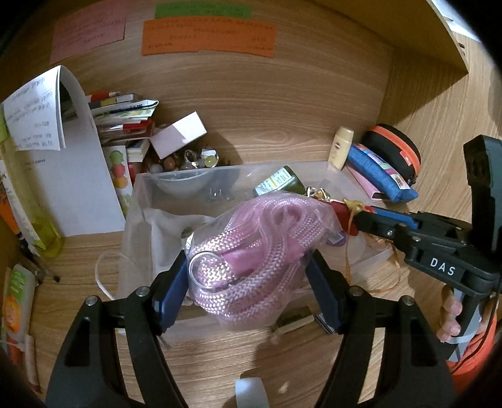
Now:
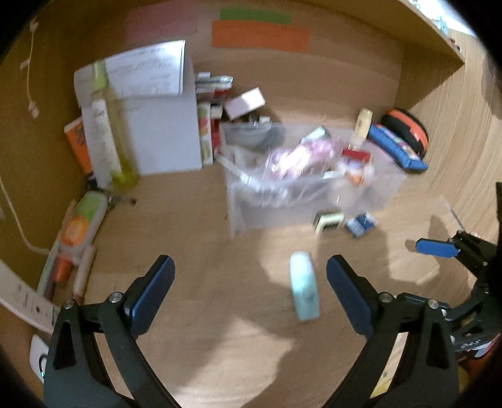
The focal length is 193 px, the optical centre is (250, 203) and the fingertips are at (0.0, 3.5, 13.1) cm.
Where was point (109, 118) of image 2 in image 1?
[12, 181]
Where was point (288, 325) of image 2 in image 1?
out of view
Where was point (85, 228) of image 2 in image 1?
[19, 311]
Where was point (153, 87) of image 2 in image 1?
[39, 137]
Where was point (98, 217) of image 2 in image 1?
[28, 297]
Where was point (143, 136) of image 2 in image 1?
[58, 192]
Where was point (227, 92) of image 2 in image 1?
[147, 123]
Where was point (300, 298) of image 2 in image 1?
out of view
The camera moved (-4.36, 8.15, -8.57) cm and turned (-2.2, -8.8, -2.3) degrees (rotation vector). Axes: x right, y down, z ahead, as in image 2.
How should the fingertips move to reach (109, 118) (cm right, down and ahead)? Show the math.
Match in image 1: (12, 181)
Lens distortion: too large to triangulate
Depth by eye ≈ 20.0 cm
Right of the camera ≈ -20.1 cm
Down from the camera ≈ -12.0 cm
From the fingertips = (right, down, depth) - fingertips = (-20.1, -12.0, 20.0) - (0.0, 3.5, 13.1) = (-20.1, -15.5, 6.9) cm
Would the fingertips close on that exact spot? no
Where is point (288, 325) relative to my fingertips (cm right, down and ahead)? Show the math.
Match in image 1: out of view, so can't triangulate
Depth by eye ≈ 14.9 cm
Right of the camera ≈ 3.4 cm
Down from the camera ≈ 11.3 cm
From the fingertips = (right, down, depth) - fingertips = (3.4, 11.3, 14.9) - (0.0, 3.5, 13.1) = (3.4, 7.8, 1.8) cm
Would the fingertips close on that exact spot? no
